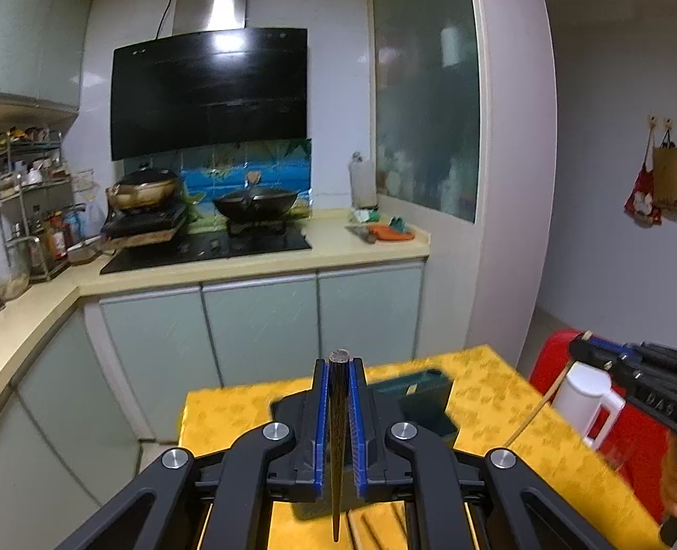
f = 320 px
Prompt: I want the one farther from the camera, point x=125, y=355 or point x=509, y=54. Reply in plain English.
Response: Farther: point x=125, y=355

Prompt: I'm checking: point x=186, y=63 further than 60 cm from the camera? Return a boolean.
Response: True

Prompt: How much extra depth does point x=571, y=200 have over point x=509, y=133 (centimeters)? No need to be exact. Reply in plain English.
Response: Depth difference is 98 cm.

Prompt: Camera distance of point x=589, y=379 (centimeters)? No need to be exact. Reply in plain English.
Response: 56 cm from the camera.

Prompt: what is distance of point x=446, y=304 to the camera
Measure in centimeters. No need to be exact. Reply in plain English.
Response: It's about 101 cm away.

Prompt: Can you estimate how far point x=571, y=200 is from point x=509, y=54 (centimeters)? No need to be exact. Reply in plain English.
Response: I'd say 152 cm.

